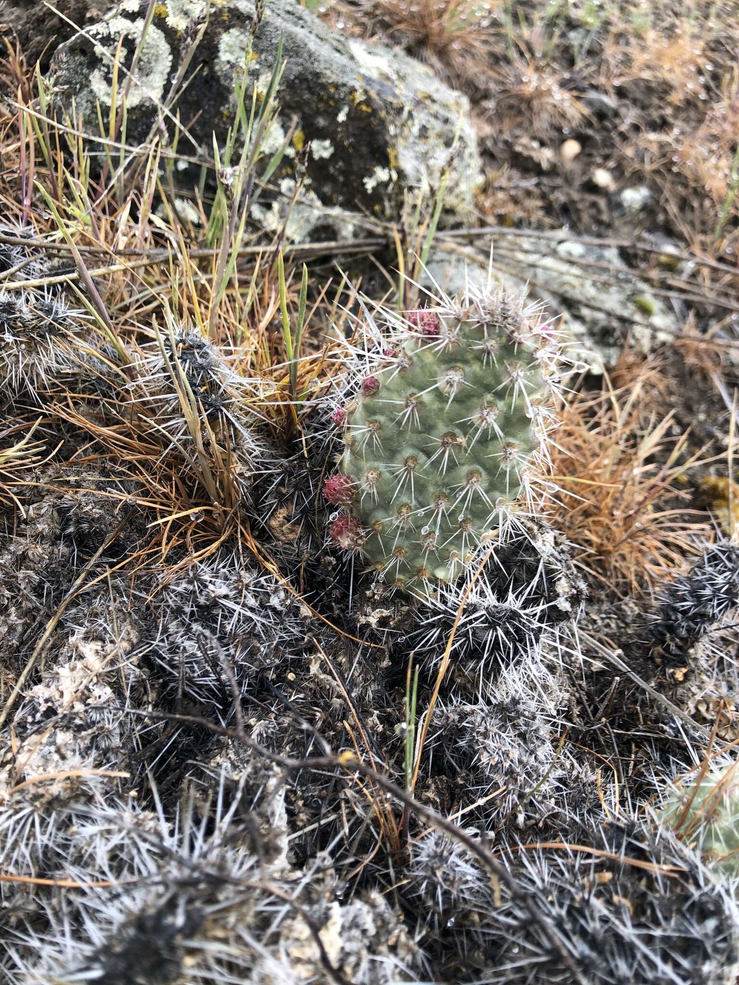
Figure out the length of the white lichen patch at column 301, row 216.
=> About 4.2 cm
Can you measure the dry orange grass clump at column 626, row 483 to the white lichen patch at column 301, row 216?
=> About 16.8 cm
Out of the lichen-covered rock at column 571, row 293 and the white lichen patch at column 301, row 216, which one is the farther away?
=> The lichen-covered rock
